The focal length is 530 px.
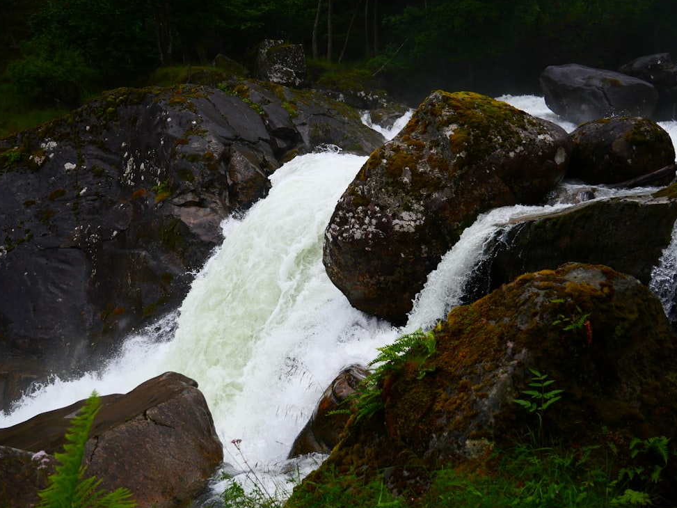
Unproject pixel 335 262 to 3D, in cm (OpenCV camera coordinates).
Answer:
(-4, 13, 788)

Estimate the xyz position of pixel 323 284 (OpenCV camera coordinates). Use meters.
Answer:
(-0.24, 0.50, 8.58)

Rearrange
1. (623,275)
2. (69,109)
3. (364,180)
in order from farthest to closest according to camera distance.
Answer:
1. (69,109)
2. (364,180)
3. (623,275)

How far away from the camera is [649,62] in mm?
19178

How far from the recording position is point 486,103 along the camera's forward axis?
25.2 ft

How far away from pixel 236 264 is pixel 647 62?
57.4 ft

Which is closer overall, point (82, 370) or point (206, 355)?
point (206, 355)

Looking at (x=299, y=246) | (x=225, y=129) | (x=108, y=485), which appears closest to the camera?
(x=108, y=485)

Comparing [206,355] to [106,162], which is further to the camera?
[106,162]

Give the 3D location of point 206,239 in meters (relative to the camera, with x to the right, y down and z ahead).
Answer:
(-2.74, -0.30, 11.00)

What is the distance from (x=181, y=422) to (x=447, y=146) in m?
4.88

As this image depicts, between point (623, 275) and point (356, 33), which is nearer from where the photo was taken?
point (623, 275)

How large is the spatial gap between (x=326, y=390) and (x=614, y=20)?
921 inches

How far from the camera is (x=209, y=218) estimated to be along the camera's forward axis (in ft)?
36.9

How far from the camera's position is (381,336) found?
23.8 ft

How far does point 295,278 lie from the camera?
9.06 meters

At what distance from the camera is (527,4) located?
22.3m

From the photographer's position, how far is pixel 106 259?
11737 millimetres

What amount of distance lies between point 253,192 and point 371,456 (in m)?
9.38

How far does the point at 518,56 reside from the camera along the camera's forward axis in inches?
930

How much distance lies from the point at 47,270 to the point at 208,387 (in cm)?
593

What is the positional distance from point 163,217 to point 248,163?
2263 millimetres

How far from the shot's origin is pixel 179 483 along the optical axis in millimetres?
5224
